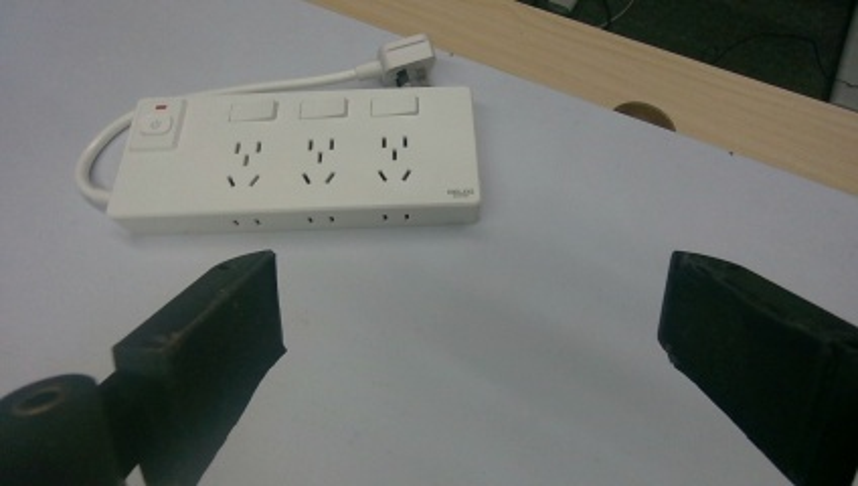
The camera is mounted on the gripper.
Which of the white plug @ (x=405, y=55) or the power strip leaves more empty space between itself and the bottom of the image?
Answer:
the white plug
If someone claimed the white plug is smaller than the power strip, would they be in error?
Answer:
no
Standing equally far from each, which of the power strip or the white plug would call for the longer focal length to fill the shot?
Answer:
the white plug
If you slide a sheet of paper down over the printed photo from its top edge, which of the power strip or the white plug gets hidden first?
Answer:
the white plug
